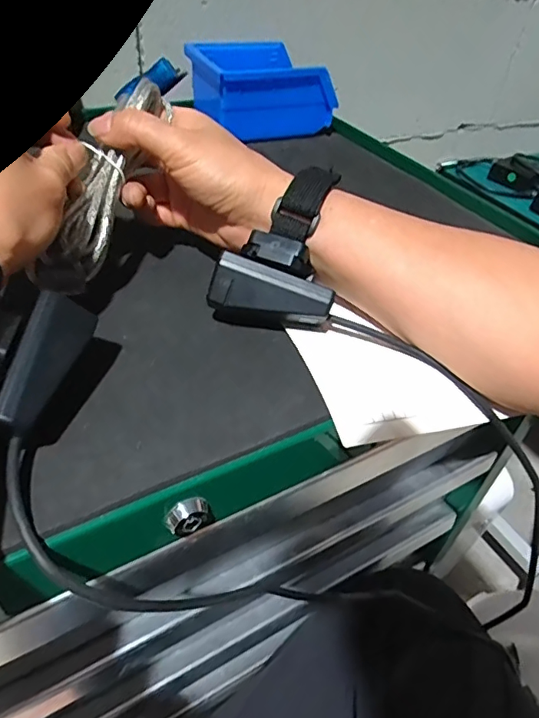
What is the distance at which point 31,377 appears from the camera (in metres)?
0.224

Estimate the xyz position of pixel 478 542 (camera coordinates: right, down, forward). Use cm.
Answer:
(46.0, 40.4, 112.8)

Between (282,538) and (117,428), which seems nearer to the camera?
(117,428)

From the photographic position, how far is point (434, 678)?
0.389 m

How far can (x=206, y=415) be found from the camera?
0.256m

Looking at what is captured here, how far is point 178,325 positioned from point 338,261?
10.4 cm

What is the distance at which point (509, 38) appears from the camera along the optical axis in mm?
848

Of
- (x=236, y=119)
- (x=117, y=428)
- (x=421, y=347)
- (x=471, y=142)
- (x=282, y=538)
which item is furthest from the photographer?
(x=471, y=142)

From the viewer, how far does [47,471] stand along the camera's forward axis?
0.743ft

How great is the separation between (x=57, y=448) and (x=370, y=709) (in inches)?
12.55

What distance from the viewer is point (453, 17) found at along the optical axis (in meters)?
0.772

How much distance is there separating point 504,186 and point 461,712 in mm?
756

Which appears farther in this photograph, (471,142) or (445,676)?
(471,142)

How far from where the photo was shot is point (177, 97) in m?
0.588

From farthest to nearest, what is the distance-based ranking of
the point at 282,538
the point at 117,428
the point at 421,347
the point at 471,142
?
the point at 471,142 > the point at 282,538 > the point at 421,347 > the point at 117,428

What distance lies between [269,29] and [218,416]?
1.869 ft

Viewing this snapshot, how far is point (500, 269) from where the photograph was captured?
0.272m

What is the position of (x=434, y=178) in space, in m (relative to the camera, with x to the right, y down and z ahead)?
(0.159, -0.175, 0.496)

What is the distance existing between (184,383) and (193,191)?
0.384ft

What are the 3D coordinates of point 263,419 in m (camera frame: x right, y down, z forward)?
(-0.003, 0.031, 0.259)

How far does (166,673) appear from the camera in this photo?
40.6 centimetres

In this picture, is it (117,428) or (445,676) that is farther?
(445,676)
